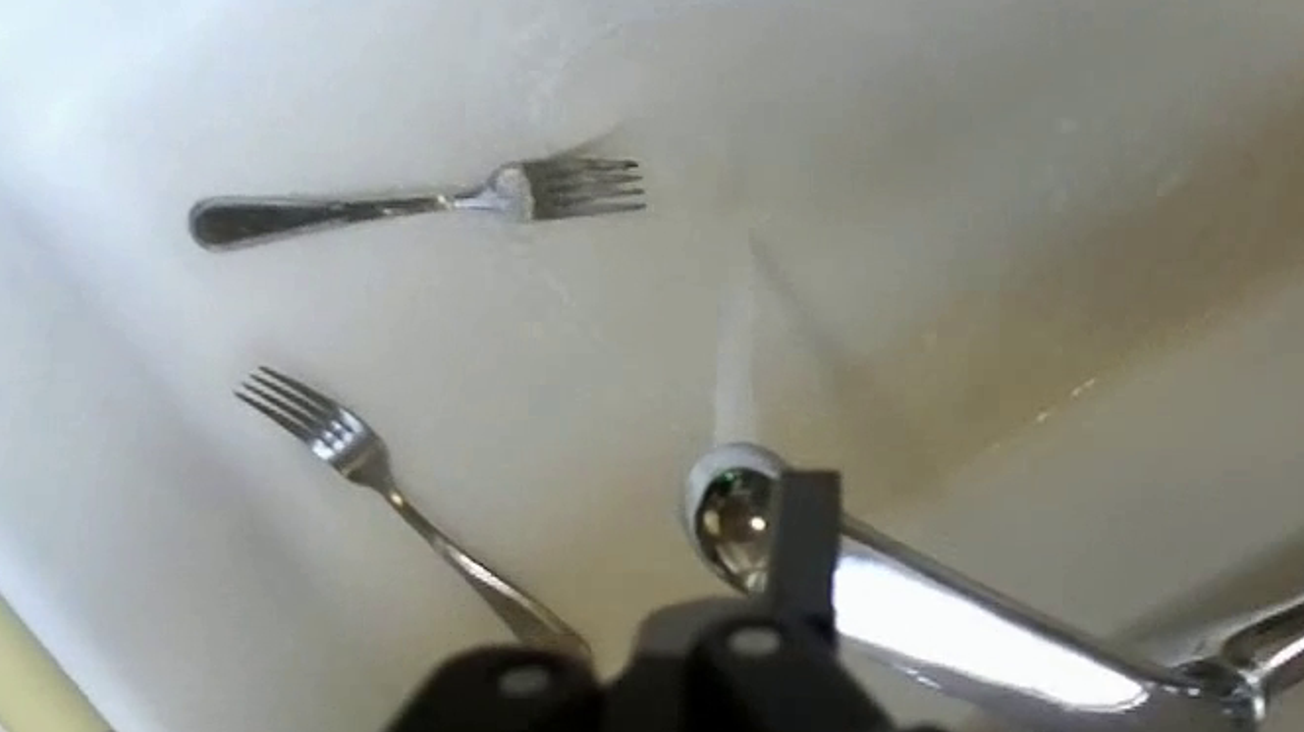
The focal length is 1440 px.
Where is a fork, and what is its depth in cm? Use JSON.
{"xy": [344, 442], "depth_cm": 68.0}
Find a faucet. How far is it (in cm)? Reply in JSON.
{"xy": [1147, 711], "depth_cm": 34.6}
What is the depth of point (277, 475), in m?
0.681
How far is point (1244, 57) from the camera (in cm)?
64.2
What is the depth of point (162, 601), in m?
0.601
